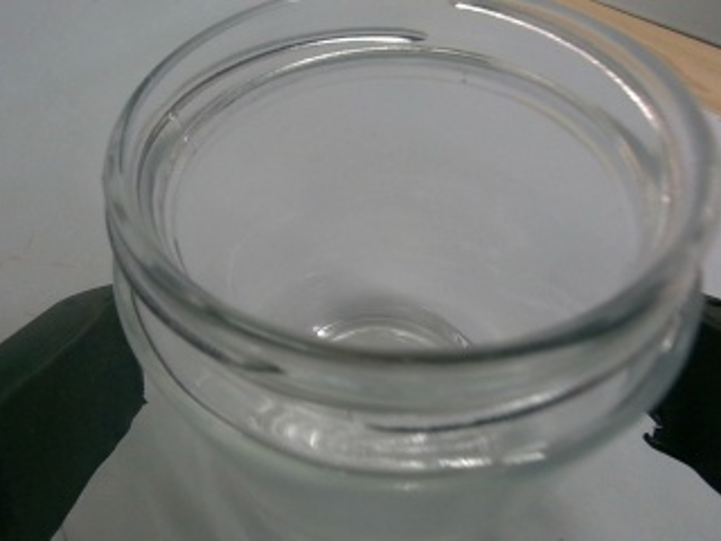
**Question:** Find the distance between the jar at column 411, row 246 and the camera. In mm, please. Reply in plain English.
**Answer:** Relative to the camera, the jar at column 411, row 246 sits at a depth of 182 mm.

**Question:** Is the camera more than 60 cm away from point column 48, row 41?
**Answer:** no

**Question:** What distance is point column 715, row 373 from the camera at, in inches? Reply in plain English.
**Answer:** Measured from the camera, point column 715, row 373 is 2.9 in away.

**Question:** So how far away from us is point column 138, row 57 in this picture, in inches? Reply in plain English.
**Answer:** The distance between the lens and point column 138, row 57 is 10.7 in.

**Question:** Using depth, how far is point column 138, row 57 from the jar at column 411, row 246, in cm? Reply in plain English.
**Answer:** The segment joining point column 138, row 57 and the jar at column 411, row 246 has a length of 20.5 cm.

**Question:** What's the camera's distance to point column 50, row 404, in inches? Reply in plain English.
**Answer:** From the viewpoint of this photo, point column 50, row 404 is 2.5 in away.

